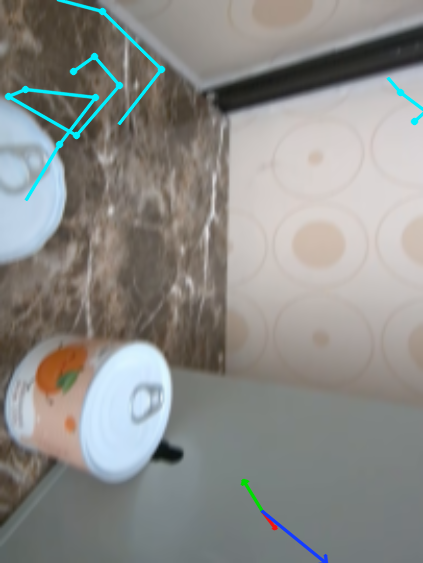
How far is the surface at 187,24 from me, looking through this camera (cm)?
roughly 38.7 centimetres

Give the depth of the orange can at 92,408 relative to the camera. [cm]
roughly 20.6 centimetres

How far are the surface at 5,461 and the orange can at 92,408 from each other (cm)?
roughly 7.2 centimetres

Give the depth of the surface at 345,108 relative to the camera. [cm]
roughly 46.0 centimetres

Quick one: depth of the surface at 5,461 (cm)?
roughly 22.9 centimetres

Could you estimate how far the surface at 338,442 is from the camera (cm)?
roughly 23.1 centimetres

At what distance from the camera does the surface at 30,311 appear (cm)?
roughly 23.9 centimetres

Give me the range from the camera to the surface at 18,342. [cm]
roughly 23.2 centimetres

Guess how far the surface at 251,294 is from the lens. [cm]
roughly 50.3 centimetres

